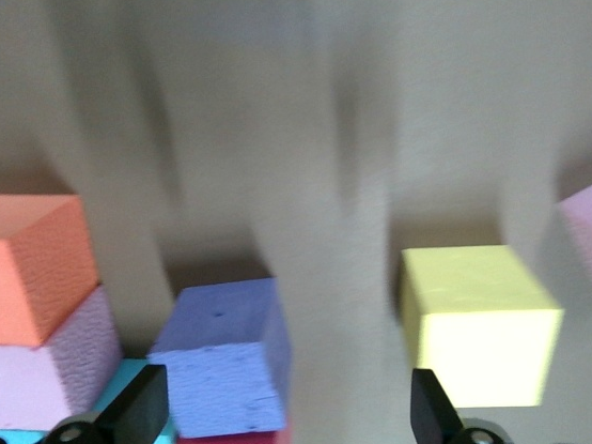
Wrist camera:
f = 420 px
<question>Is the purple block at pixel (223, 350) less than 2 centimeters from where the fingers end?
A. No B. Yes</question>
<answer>A.</answer>
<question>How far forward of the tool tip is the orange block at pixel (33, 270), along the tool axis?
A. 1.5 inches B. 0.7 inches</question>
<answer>A.</answer>
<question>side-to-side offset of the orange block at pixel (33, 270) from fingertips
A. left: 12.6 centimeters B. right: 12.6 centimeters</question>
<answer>A.</answer>
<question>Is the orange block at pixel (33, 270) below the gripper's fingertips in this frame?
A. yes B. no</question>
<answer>B.</answer>
